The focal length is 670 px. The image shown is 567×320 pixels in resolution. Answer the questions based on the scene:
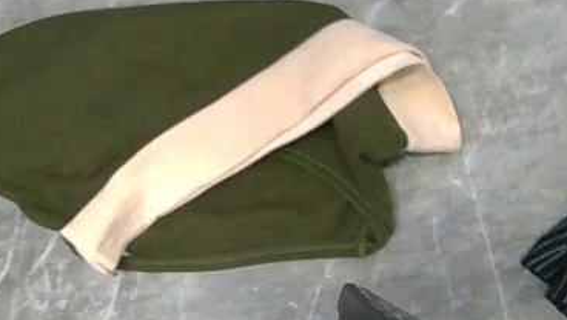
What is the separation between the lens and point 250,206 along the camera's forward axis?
0.35 metres

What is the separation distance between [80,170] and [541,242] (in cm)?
23.4

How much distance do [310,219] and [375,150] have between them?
0.06m

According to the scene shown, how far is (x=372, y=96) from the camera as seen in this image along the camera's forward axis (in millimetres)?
338

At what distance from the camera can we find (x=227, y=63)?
1.178ft

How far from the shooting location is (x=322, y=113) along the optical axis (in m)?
0.34

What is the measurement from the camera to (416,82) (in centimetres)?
34.3

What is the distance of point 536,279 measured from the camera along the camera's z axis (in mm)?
345

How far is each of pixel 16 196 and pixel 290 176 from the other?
14.6 centimetres

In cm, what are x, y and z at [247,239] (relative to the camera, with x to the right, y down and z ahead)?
(-2.0, 4.2, 35.1)

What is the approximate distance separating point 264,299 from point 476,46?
0.551 ft

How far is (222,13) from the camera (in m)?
0.36

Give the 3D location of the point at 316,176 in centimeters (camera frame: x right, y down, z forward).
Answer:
(1.6, 0.9, 35.4)

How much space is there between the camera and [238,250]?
35.1 cm

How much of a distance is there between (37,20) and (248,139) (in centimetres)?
14.3

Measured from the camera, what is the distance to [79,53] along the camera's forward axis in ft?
1.17

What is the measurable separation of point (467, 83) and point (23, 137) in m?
0.23

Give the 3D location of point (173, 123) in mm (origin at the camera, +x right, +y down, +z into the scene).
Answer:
(-59, -19, 350)
